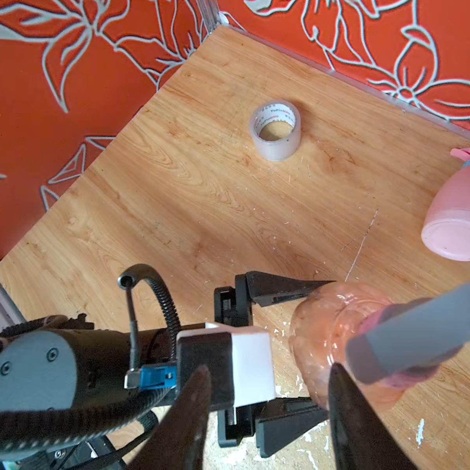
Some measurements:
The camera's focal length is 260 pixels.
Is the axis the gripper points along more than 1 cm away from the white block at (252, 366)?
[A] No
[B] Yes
[B]
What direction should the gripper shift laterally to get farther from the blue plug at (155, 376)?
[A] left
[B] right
[B]
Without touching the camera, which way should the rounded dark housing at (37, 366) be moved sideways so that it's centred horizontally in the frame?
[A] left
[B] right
[B]
